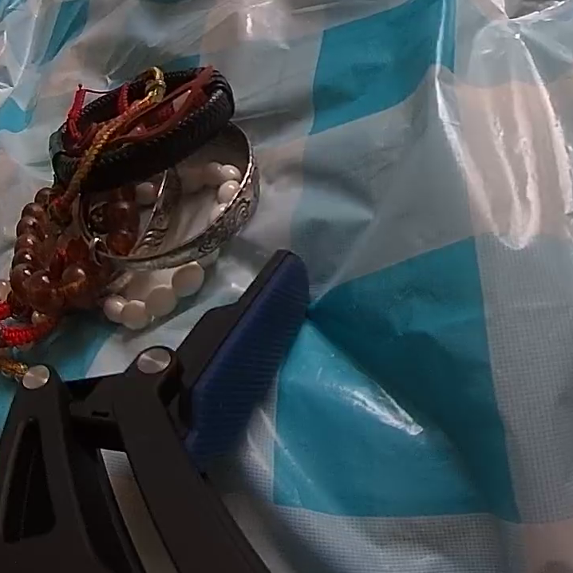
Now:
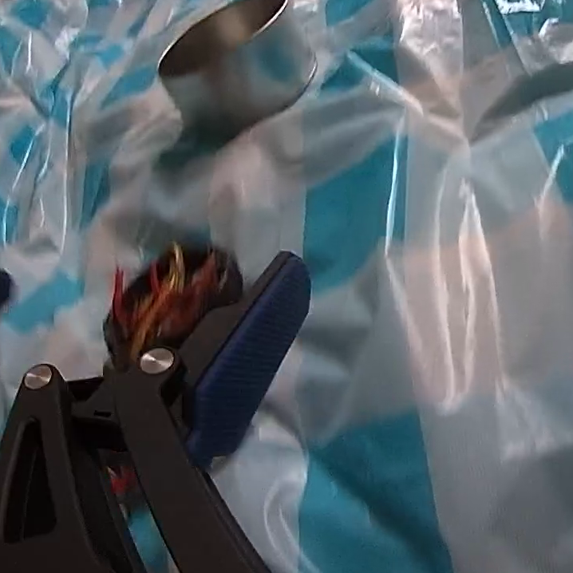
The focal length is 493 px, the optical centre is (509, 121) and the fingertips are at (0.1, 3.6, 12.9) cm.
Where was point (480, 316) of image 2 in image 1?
[541, 157]
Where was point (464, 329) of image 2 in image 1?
[525, 166]
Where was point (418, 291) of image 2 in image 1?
[471, 121]
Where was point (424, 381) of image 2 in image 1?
[483, 211]
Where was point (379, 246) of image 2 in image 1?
[427, 71]
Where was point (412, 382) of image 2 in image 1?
[467, 211]
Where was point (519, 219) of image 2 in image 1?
out of view
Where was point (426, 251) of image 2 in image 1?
[475, 88]
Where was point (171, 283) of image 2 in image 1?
[150, 98]
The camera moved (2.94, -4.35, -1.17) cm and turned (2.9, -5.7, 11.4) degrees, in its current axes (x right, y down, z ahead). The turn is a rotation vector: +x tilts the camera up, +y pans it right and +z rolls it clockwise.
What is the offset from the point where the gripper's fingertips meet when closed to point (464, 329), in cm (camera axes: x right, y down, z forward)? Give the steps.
Same point in image 1: (525, 166)
Lens distortion: too large to triangulate
Depth by eye ≈ 12.3 cm
Right of the camera ≈ -1.2 cm
Down from the camera ≈ 5.6 cm
Offset = (right, down, depth) - fingertips = (-1.2, 5.6, 12.3) - (0.1, 3.6, 12.9) = (-1.3, 2.0, -0.6) cm
Would closing now pinch that exact spot? maybe
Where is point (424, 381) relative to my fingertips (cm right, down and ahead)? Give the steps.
Same point in image 1: (483, 211)
Lens distortion: too large to triangulate
Depth by eye ≈ 11.2 cm
Right of the camera ≈ -2.2 cm
Down from the camera ≈ 6.7 cm
Offset = (right, down, depth) - fingertips = (-2.2, 6.7, 11.2) - (0.1, 3.6, 12.9) = (-2.3, 3.1, -1.7) cm
Would closing now pinch that exact spot? no
